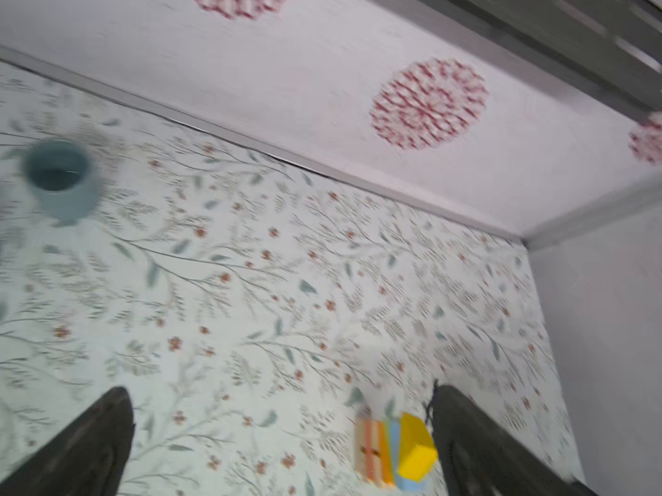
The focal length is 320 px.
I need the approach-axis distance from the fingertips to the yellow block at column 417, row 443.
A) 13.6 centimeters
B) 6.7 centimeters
A)
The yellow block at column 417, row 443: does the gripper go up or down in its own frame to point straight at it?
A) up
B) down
B)
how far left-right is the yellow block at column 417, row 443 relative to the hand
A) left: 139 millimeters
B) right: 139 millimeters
B)
